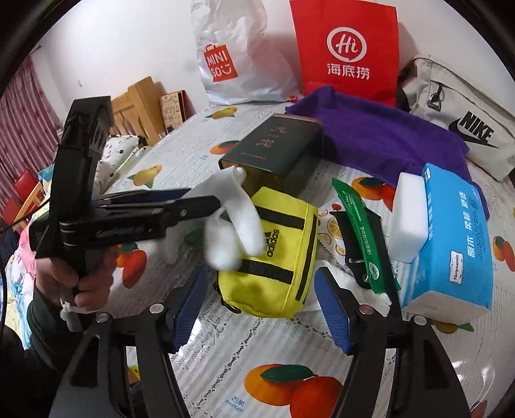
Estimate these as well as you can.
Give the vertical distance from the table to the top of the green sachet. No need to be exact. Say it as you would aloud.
three centimetres
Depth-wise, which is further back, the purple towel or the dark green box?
the purple towel
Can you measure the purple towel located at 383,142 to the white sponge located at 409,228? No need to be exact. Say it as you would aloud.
twenty-two centimetres
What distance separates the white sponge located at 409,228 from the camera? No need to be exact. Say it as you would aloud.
thirteen centimetres
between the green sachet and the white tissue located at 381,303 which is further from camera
the green sachet
